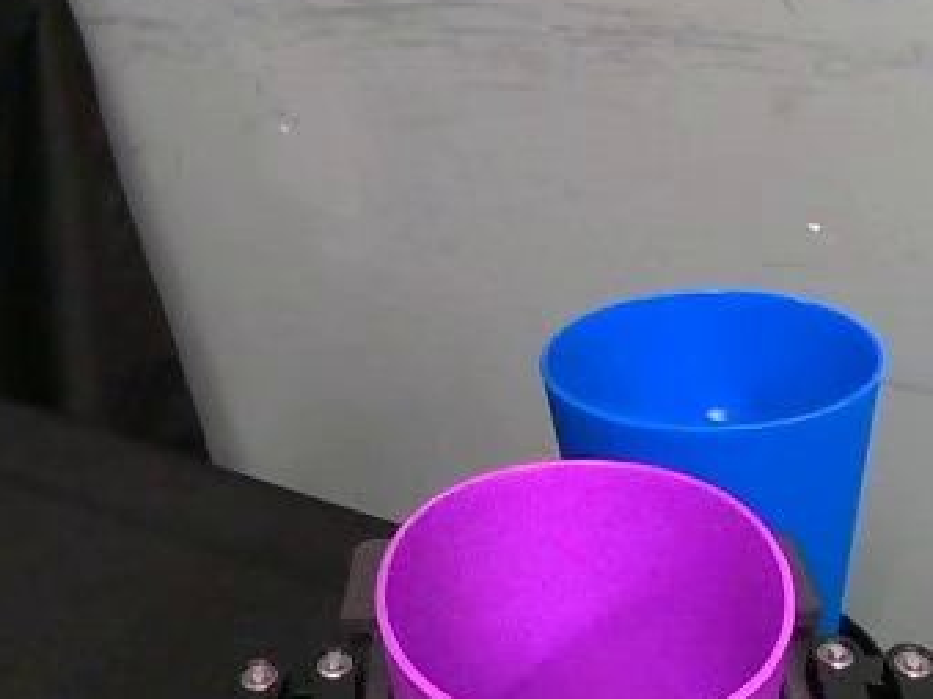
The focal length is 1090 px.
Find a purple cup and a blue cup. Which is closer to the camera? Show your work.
Purple cup: at (584, 664), depth ≈ 16.4 cm
Blue cup: at (719, 403), depth ≈ 23.1 cm
Compare the depths: 16.4 < 23.1
Answer: purple cup
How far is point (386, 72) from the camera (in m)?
0.740
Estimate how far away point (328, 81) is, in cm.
77.4
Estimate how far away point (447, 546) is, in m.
0.155
